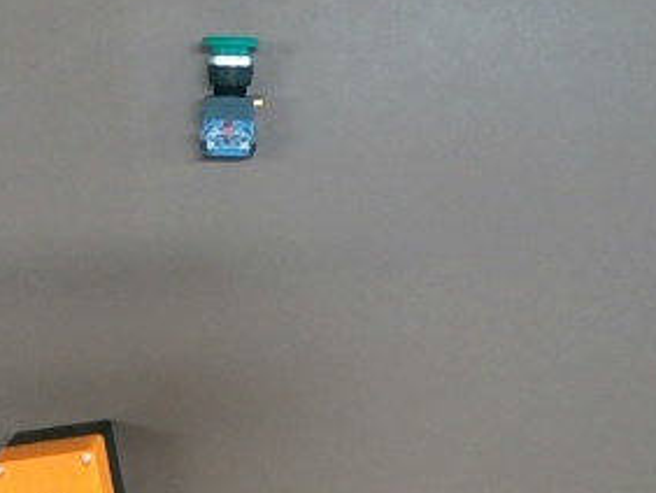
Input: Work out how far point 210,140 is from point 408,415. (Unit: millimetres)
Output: ~239 millimeters.
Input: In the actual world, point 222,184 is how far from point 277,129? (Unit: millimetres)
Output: ~54 millimeters.
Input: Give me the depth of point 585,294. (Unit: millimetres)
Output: ~639 millimeters.
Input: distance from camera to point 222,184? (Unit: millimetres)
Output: ~615 millimeters.
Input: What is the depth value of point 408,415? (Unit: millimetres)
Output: ~646 millimeters.
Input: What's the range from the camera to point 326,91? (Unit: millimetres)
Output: ~609 millimeters.
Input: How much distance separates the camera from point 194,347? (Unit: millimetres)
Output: ~631 millimeters.
